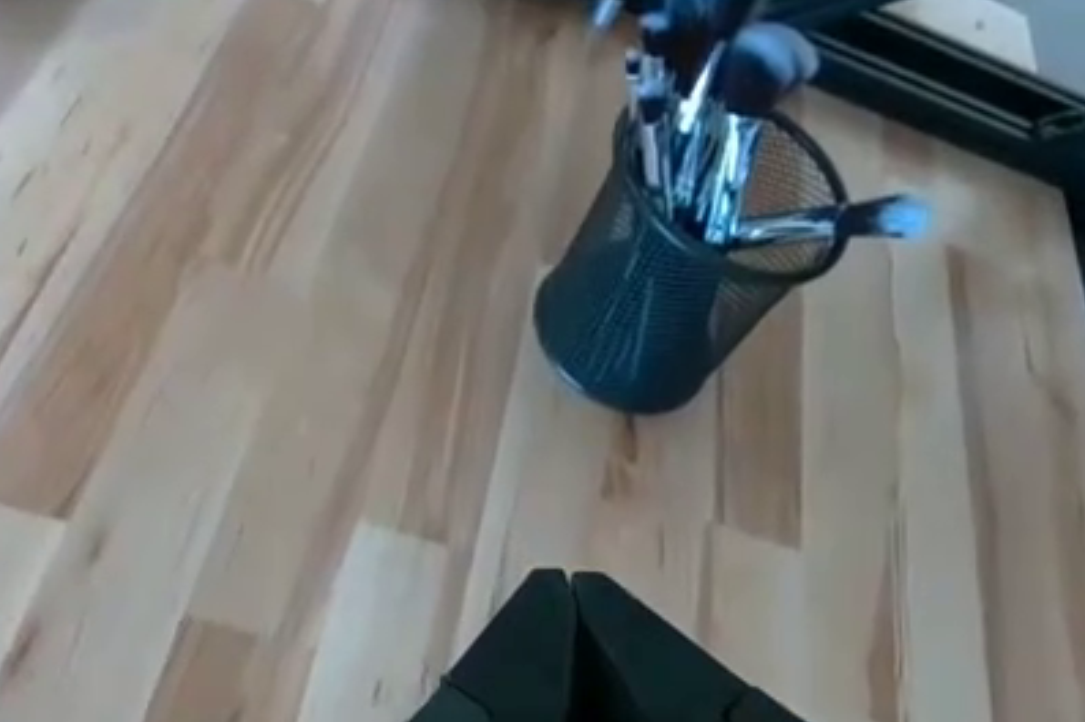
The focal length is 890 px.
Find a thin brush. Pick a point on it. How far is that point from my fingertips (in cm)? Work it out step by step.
Where the fingertips would meet: at (583, 620), depth ≈ 11.0 cm
Thin brush: at (892, 214), depth ≈ 28.3 cm
Forward = object depth - fingertip depth = 28.3 - 11.0 = 17.3 cm
Right of the fingertips ≈ 11.5 cm
Down from the fingertips ≈ -10.0 cm
Total distance = √(forward² + right² + down²) = √(17.3² + 11.5² + (-10.0)²) = 23.1 cm
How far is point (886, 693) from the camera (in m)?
0.35
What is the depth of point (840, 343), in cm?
42.6
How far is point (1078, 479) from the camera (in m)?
0.43
